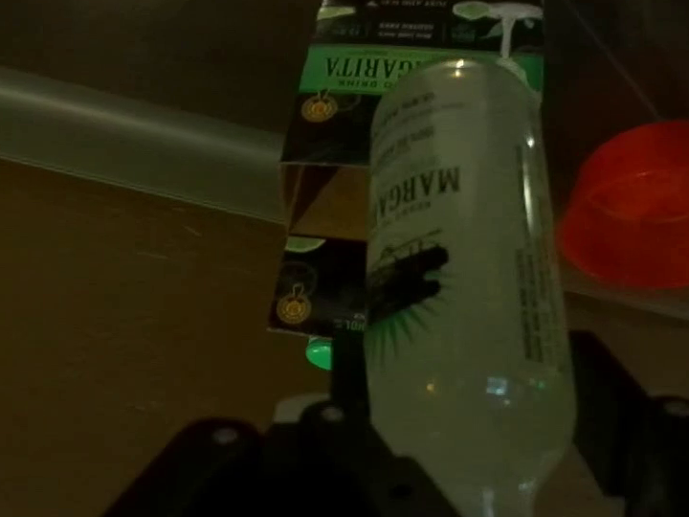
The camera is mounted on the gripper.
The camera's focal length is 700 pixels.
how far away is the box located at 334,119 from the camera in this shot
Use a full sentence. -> In this image, the depth of the box located at 334,119 is roughly 31.1 centimeters.
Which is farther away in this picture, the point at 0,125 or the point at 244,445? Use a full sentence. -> Checking the point at 0,125 against the point at 244,445, the farther from the camera turns out to be the point at 0,125.
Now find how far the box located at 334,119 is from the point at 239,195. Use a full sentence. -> The estimated distance from the box located at 334,119 to the point at 239,195 is 23.4 centimeters.
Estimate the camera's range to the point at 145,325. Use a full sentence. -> The camera's distance to the point at 145,325 comes out to 51.7 centimeters.
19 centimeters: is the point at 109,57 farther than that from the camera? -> Yes.
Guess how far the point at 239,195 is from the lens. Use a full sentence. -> In this image, the depth of the point at 239,195 is roughly 53.2 centimeters.
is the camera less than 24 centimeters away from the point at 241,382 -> No.
